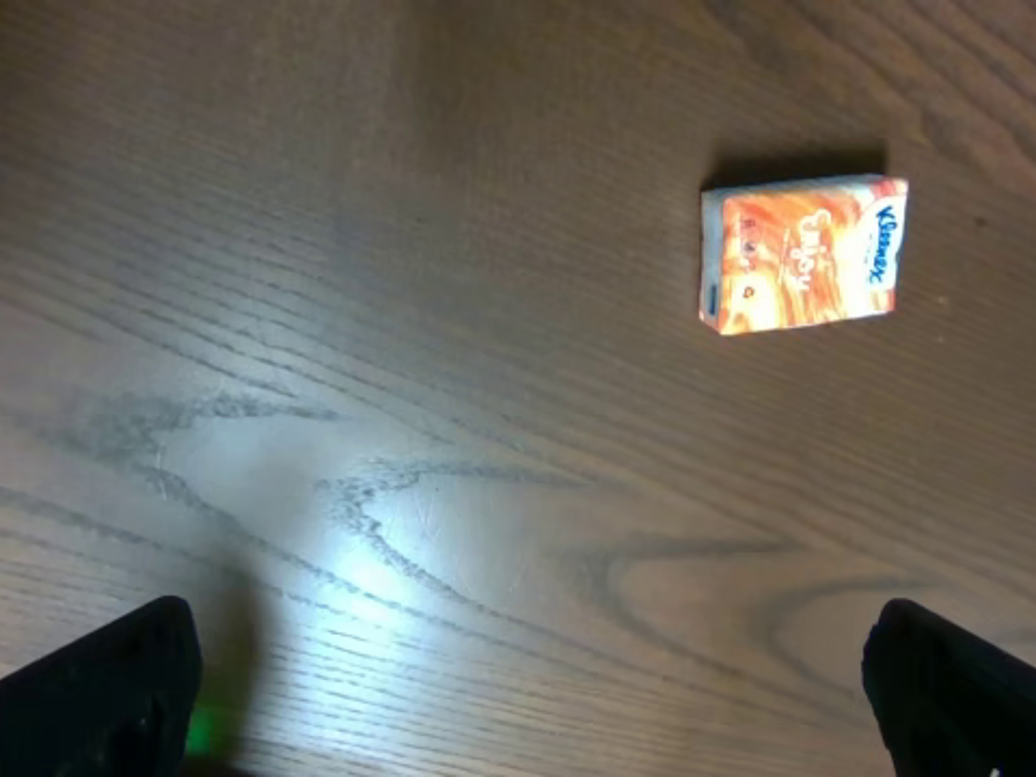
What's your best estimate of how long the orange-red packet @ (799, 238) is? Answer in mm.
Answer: 76 mm.
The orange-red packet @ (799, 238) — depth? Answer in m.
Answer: 0.257 m.
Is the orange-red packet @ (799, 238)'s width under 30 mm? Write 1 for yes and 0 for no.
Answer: 0
